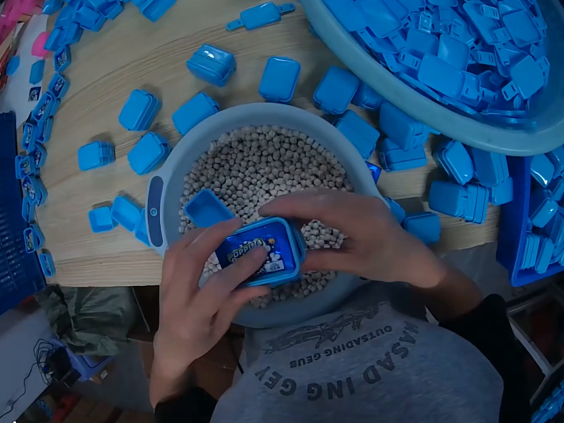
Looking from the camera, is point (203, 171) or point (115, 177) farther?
point (115, 177)

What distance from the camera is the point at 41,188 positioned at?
36.7 cm

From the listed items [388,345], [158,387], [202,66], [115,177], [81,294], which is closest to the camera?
[388,345]

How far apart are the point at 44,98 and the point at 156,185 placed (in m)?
0.408

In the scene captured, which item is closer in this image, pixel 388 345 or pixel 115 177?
pixel 388 345

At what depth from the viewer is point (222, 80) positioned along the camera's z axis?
0.976ft

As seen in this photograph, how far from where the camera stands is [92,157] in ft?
1.020

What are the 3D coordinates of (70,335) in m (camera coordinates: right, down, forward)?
(-0.870, 0.507, 0.689)

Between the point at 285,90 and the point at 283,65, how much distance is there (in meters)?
0.034

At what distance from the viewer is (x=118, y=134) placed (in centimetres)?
34.4

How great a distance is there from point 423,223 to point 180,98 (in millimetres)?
382

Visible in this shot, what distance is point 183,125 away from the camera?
292mm

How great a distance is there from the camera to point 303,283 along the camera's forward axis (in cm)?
32.1

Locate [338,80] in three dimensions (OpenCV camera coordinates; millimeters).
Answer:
(71, -156, 271)

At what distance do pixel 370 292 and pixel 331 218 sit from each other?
0.154 metres

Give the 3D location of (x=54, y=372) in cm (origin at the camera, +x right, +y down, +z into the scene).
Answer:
(-133.0, 94.5, 81.4)

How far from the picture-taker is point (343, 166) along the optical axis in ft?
0.914

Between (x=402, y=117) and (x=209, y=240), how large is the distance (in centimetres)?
23.5

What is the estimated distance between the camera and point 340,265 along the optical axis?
7.30 inches

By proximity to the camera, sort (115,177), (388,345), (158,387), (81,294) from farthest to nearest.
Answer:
(81,294) → (115,177) → (158,387) → (388,345)

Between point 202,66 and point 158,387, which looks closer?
point 158,387

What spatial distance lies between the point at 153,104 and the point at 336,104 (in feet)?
0.812

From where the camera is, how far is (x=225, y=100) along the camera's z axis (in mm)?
331
